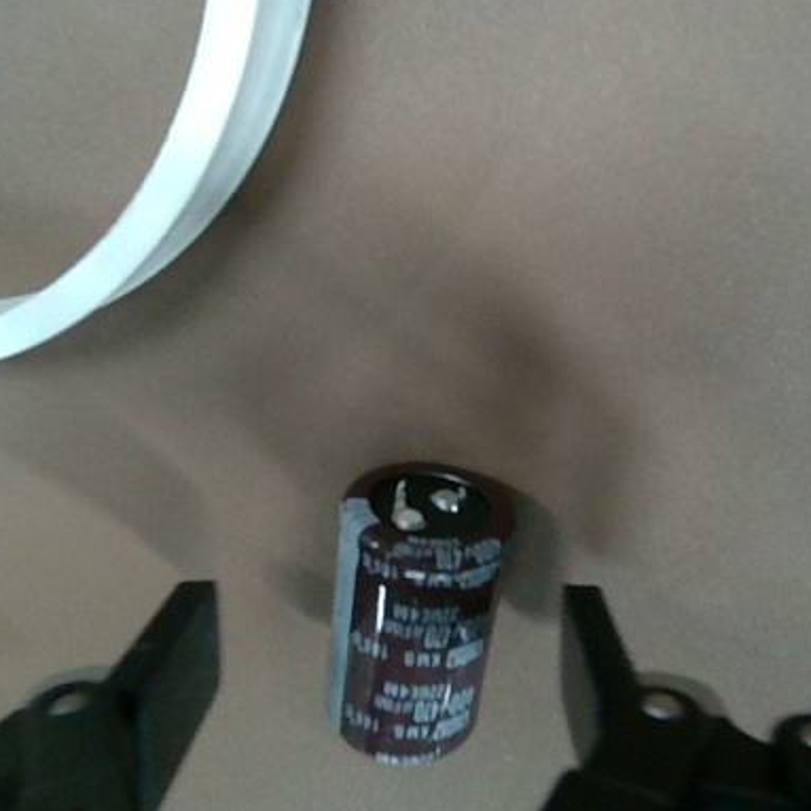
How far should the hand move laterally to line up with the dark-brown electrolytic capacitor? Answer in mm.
Right 8 mm
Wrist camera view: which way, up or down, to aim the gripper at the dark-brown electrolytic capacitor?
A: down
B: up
B: up
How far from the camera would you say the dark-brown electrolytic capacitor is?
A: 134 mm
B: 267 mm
A: 134 mm
